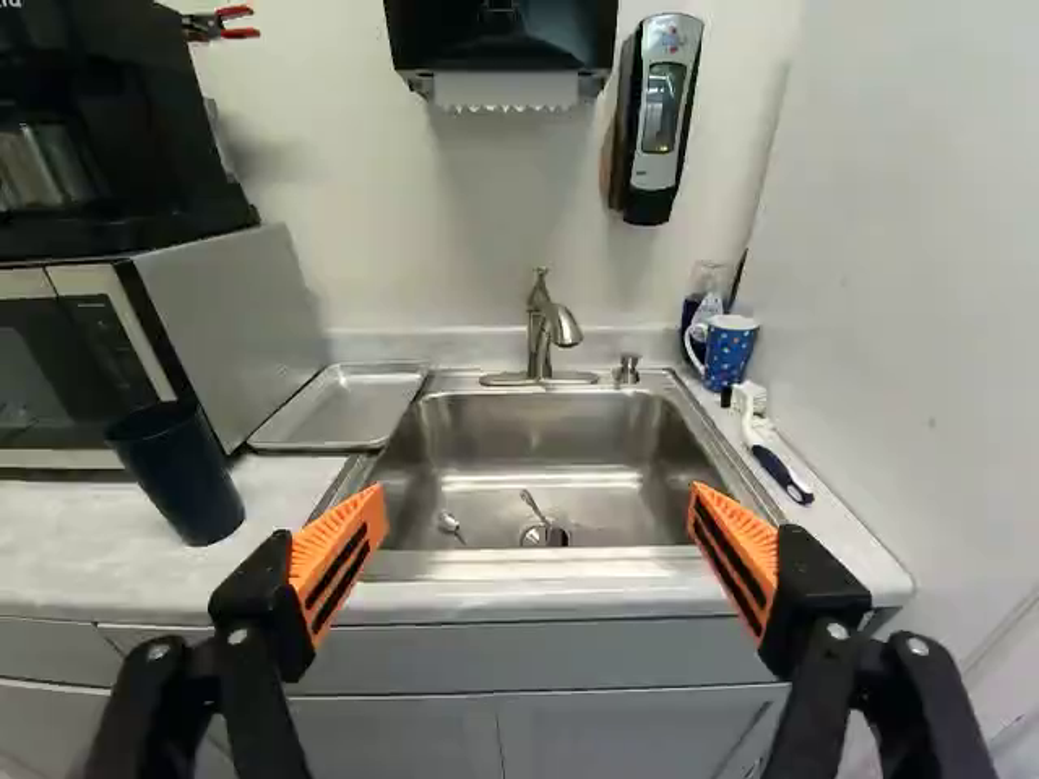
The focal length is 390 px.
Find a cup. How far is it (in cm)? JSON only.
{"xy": [184, 477], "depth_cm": 43.7}
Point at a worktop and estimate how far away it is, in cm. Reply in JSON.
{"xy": [312, 484], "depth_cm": 58.2}
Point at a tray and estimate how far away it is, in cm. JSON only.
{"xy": [343, 411], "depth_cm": 75.7}
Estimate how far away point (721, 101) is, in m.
0.701
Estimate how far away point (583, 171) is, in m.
0.761
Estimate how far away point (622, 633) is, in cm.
45.6
